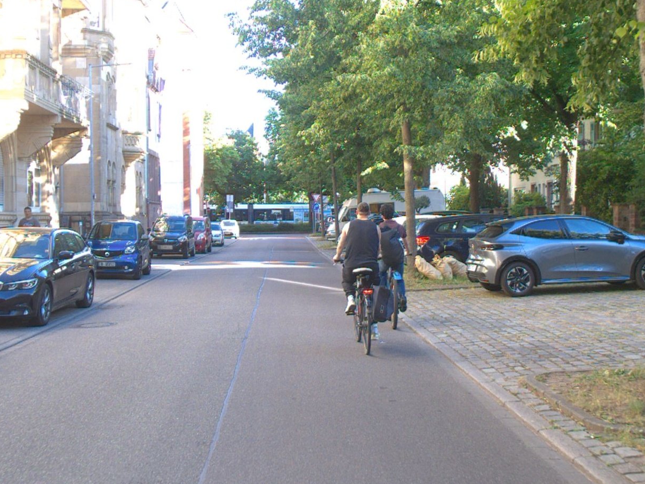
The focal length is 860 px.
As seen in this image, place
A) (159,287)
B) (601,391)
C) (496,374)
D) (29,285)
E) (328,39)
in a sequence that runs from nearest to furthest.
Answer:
1. (601,391)
2. (496,374)
3. (29,285)
4. (328,39)
5. (159,287)

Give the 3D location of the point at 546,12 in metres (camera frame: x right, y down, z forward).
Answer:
(2.43, -2.38, 9.31)

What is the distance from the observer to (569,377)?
837cm

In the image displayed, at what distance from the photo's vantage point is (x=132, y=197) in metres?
42.2

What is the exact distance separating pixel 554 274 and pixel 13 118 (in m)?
12.9

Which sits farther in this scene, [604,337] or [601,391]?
[604,337]

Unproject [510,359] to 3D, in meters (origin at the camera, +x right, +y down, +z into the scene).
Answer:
(2.09, 1.24, 9.64)

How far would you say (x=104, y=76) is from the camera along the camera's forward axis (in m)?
35.1

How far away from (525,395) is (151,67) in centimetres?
4294

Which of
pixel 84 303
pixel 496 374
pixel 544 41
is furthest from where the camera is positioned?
pixel 84 303

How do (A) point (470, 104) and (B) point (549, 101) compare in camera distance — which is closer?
(A) point (470, 104)

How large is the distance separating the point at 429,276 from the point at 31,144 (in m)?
11.6

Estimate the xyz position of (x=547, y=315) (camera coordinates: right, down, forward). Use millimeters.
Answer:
(3439, 1067, 13248)

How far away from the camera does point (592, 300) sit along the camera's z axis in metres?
15.1

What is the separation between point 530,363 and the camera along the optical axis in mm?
9354

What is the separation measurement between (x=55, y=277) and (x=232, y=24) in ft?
26.9

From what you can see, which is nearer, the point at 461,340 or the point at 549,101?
the point at 461,340

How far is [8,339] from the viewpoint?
40.3 ft

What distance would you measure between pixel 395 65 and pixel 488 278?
4241mm

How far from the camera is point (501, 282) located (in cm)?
1612

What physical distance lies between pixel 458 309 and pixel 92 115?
69.4ft

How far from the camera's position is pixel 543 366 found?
9.13 m

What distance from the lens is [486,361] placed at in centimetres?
957
